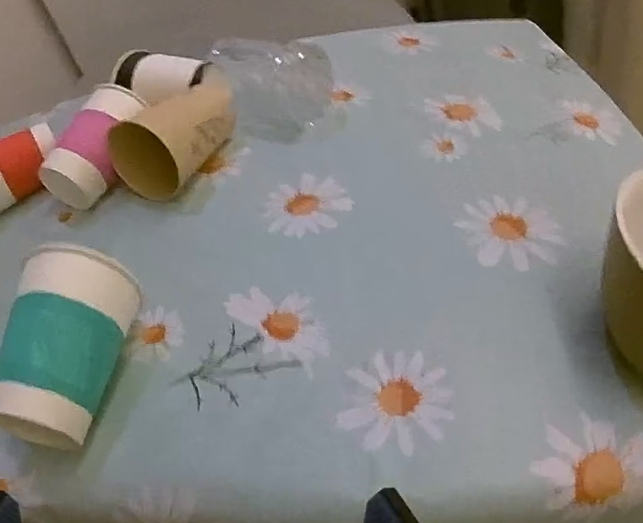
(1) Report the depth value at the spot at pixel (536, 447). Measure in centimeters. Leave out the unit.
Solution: 20.5
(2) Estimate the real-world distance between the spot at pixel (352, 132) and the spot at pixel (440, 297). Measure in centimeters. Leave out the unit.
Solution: 17.6
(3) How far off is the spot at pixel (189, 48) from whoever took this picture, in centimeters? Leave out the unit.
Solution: 72.6
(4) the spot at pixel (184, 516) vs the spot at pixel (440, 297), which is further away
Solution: spot at pixel (440, 297)
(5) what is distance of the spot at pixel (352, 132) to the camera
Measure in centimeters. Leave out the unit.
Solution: 39.7
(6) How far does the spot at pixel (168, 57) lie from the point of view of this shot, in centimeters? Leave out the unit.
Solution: 43.2
